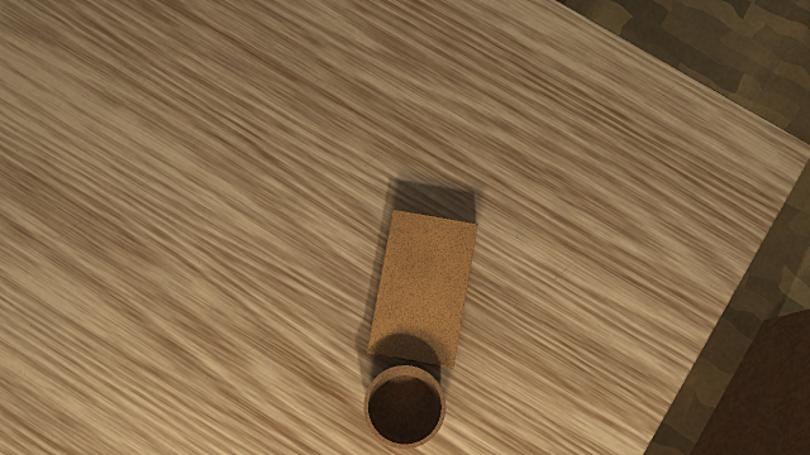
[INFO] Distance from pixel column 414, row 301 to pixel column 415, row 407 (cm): 10.8 cm
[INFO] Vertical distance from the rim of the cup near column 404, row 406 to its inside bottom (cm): 5.4 cm
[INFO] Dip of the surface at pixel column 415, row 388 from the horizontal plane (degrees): 0°
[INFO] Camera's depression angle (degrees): 80°
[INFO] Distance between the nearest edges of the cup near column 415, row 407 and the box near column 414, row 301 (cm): 0.7 cm
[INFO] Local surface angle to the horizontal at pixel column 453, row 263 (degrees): 0°
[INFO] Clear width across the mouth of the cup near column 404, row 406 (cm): 7.0 cm
